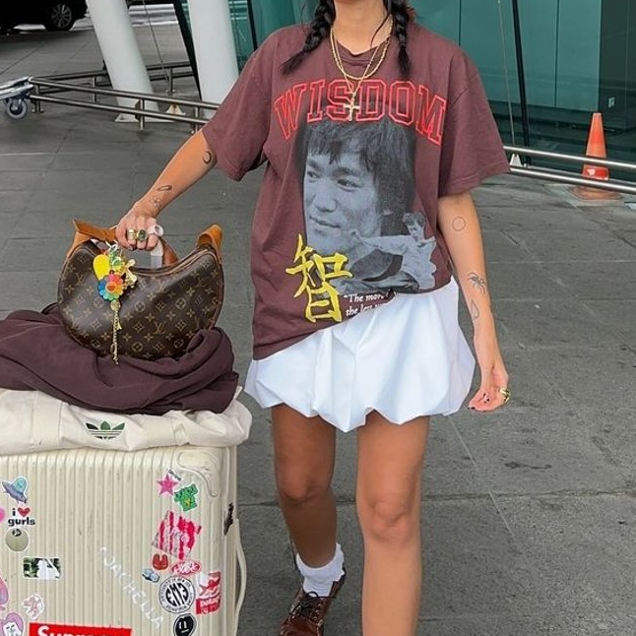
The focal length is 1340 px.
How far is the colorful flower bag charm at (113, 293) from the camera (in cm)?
303.9
